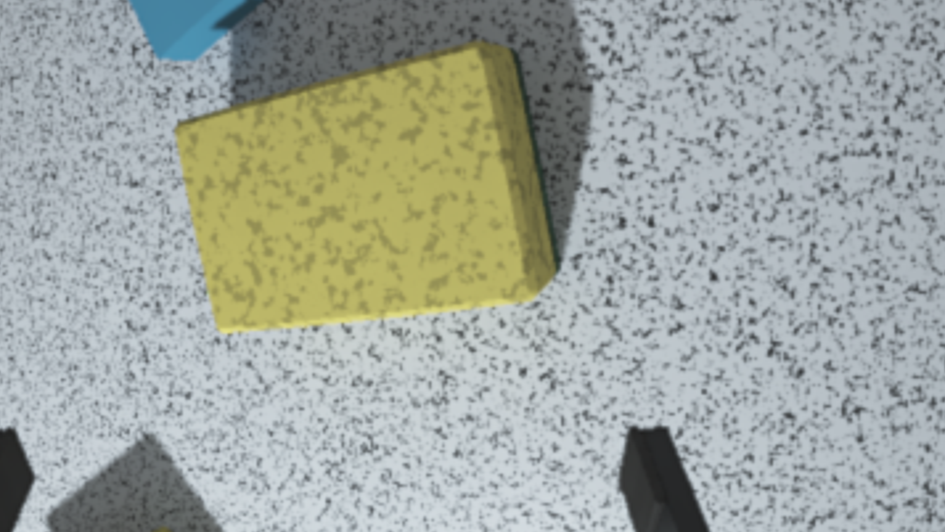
Please report the distance between the fingertips and the sponge at (371, 194). (Unit: mm) No need to be exact. 83
How long is a straight line from the fingertips to the spot at (882, 509) in mm? No need to be exact. 166
Which way and how far, on each of its three axes, should the hand travel to reach the spot at (925, 133) in mm? No need to be exact. right 150, up 37 and forward 58
